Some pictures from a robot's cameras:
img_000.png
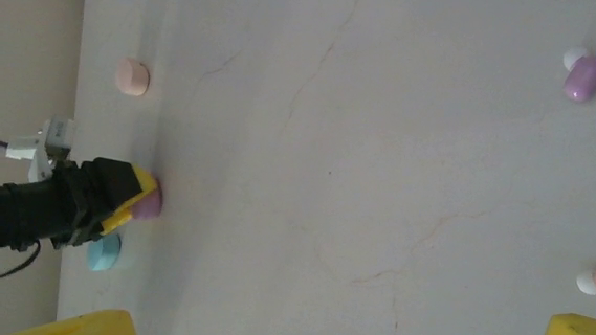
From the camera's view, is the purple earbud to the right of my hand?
Yes.
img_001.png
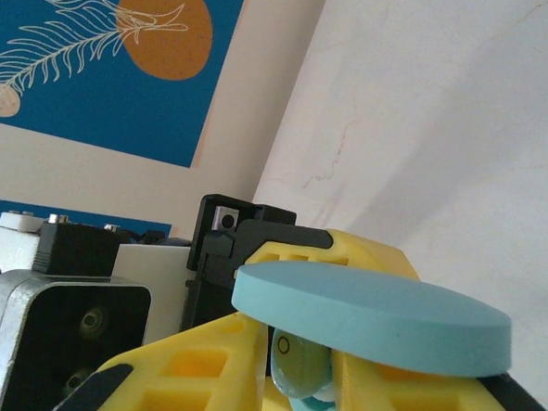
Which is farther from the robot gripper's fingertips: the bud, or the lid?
lid
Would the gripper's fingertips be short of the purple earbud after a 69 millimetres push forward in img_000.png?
Yes.
